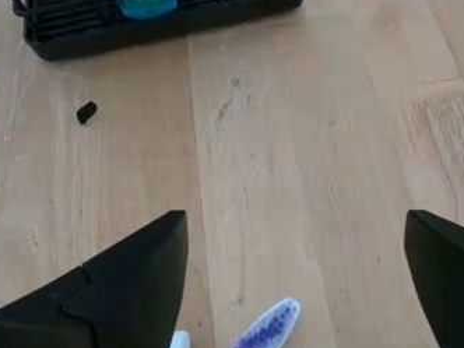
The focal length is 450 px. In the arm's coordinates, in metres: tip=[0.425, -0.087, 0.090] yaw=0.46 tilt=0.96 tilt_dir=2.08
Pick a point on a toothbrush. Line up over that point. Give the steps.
Toothbrush: pixel (257, 345)
Spot straight below the gripper: (291, 306)
Offset right in the image ≈ -0.013 m
Offset up in the image ≈ -0.015 m
Image right, in the arm's axes = (cos(yaw), sin(yaw)) = (cos(0.46), sin(0.46)) = (0.896, 0.444)
Image up, in the arm's axes = (-sin(yaw), cos(yaw)) = (-0.444, 0.896)
Move = offset right · image right + offset up · image up = -0.013 · (0.896, 0.444) + (-0.015) · (-0.444, 0.896) = (-0.005, -0.019) m
Goal = tip + move = (0.425, -0.087) + (-0.005, -0.019) = (0.420, -0.106) m
Length of the move = √((-0.005)² + (-0.019)²) = 0.01965 m
Lined up before moving (within 0.02 m)? 0.01965 < 0.02, so yes
